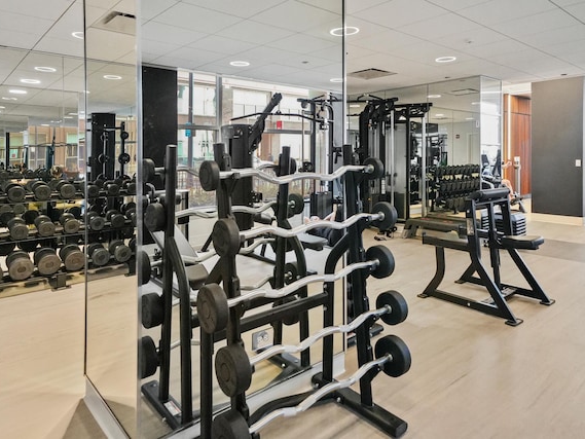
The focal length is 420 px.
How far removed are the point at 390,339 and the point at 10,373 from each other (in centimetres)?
219

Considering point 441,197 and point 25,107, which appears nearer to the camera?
point 25,107

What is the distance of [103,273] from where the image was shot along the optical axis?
2072 millimetres

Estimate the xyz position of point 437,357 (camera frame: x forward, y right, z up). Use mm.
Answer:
(2633, 913, -867)

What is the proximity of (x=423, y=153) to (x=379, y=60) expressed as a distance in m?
2.13

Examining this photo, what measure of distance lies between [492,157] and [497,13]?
439 centimetres

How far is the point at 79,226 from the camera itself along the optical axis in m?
4.40

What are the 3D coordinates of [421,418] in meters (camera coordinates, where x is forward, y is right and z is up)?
(1.98, 0.61, -0.94)

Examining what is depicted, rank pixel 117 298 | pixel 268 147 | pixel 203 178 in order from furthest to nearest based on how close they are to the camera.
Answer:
pixel 268 147 > pixel 117 298 > pixel 203 178

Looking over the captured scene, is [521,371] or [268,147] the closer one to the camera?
[521,371]

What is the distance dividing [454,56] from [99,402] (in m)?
5.37

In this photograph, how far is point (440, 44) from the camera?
190 inches

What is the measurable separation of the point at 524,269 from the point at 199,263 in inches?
116

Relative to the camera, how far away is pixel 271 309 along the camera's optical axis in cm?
191

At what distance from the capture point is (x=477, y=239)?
3428 mm

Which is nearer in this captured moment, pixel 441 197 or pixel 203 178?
pixel 203 178

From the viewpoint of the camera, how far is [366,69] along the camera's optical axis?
6.13 meters

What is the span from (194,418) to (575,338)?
2.56 metres

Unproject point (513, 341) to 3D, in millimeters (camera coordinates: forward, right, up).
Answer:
(2836, 1507, -834)

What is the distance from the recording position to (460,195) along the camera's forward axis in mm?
7123

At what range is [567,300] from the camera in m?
3.61

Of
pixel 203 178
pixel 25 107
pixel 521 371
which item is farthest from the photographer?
pixel 25 107

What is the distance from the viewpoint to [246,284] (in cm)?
249
